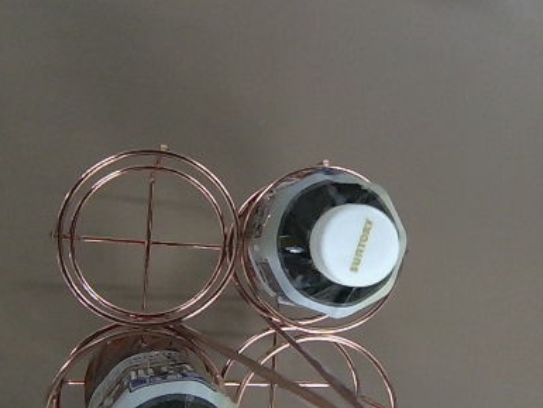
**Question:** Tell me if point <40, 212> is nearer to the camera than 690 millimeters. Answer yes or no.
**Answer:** yes

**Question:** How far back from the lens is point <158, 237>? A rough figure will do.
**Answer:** 483 millimeters

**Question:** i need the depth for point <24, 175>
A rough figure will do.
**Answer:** 470 millimeters

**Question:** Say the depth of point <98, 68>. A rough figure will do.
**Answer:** 486 millimeters

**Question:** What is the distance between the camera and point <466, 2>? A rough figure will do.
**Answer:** 542 millimeters

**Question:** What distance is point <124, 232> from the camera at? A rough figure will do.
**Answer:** 479 millimeters

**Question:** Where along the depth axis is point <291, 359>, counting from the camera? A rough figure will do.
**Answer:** 490 millimeters

